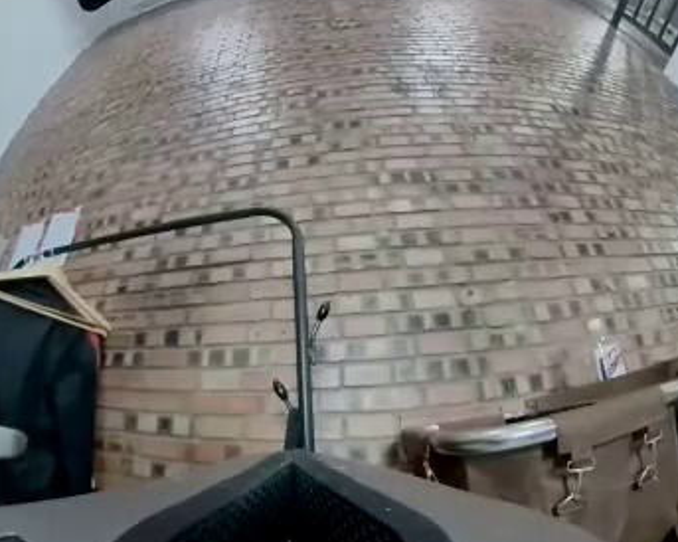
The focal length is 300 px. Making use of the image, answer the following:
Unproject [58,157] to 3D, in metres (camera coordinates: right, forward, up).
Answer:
(-1.602, 1.261, 0.719)

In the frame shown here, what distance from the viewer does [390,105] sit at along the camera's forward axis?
47.14 inches

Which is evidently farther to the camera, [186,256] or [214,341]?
[186,256]

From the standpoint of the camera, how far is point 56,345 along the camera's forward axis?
23.43 inches

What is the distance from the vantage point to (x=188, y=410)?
66.3 centimetres

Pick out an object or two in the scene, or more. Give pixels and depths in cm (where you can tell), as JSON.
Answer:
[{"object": "pole", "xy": [303, 331], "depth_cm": 52.6}, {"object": "brown buckled satchel", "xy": [609, 438]}]

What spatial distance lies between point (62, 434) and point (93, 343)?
28.7 cm

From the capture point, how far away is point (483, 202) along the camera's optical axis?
94.6cm

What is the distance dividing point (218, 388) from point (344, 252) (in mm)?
515

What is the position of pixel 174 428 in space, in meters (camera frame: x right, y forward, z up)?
(-0.422, 0.641, -0.409)

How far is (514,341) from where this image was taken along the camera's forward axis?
0.736 metres

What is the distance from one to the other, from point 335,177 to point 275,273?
40.4 cm

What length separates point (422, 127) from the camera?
1.125m

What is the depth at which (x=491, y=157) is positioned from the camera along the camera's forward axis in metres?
1.045

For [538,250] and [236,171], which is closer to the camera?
[538,250]

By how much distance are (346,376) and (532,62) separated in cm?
198.4

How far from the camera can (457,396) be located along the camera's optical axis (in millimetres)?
676

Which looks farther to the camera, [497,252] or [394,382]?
[497,252]
